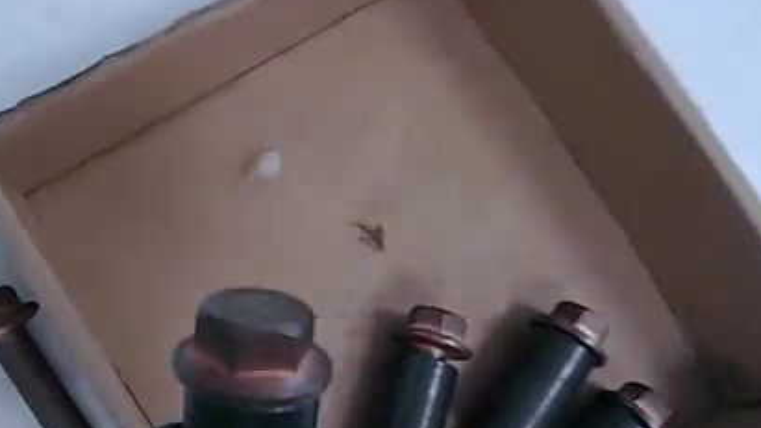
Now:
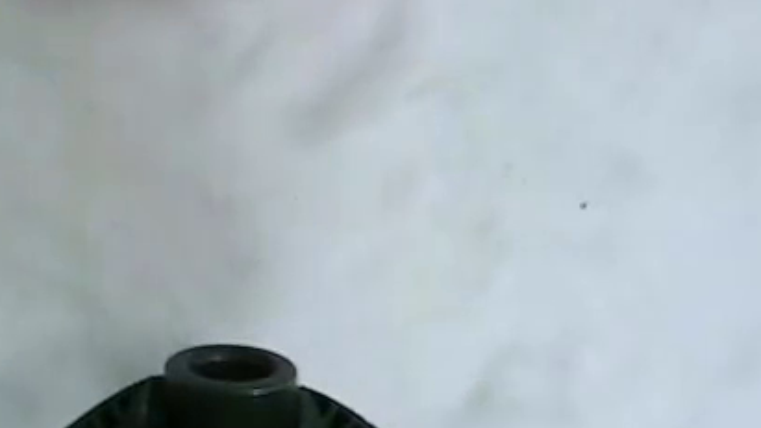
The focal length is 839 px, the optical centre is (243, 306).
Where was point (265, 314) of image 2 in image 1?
out of view
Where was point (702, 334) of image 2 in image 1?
out of view
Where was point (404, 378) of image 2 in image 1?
out of view
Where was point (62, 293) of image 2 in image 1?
out of view
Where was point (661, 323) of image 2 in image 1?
out of view
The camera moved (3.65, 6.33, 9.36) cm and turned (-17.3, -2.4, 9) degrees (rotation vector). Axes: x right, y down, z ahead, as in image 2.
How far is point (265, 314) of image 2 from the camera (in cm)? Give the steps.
Match in image 1: out of view, so can't triangulate
Depth ≈ 16.4 cm
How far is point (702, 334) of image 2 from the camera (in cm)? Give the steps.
Match in image 1: out of view, so can't triangulate
Depth ≈ 18.6 cm
